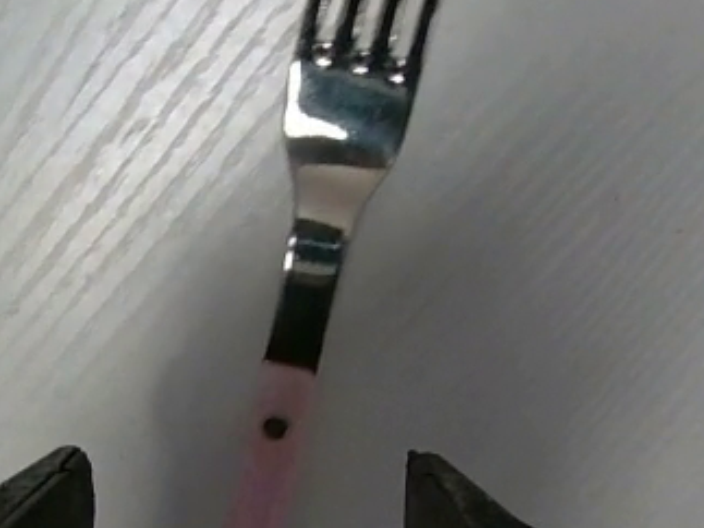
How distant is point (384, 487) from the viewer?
0.597ft

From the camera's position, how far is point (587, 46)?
0.171m

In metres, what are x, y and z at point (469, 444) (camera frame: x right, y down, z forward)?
(0.025, 0.038, 0.181)

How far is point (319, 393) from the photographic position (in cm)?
17.8

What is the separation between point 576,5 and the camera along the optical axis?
0.169 metres

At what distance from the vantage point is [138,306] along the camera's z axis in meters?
0.174

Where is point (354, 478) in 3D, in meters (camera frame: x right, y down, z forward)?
(0.000, 0.046, 0.181)

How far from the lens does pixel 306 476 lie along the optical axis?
18.1 cm

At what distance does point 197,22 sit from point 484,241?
70mm

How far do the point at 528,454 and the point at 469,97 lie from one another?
0.074m

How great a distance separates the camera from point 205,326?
0.175m

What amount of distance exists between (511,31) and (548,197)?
0.032 metres

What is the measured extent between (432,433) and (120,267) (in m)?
0.074

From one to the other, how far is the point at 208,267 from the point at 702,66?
0.102 metres

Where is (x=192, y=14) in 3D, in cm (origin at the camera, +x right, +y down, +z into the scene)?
(-3.0, -4.7, 16.6)

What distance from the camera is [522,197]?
17.4 centimetres

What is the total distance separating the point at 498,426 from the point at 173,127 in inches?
3.55

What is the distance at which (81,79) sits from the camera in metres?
0.167
